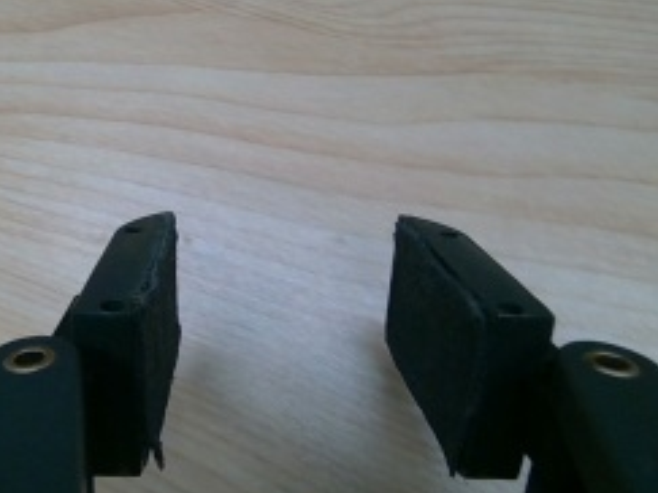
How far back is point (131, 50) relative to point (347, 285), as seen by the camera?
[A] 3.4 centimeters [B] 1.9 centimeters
A
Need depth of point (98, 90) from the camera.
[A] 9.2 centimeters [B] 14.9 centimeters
B
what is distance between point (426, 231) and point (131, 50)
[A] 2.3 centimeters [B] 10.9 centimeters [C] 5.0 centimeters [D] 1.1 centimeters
B
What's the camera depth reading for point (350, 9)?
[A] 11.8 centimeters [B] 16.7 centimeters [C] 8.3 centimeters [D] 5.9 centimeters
B
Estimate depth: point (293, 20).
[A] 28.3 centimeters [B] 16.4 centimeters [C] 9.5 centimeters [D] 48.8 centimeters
B
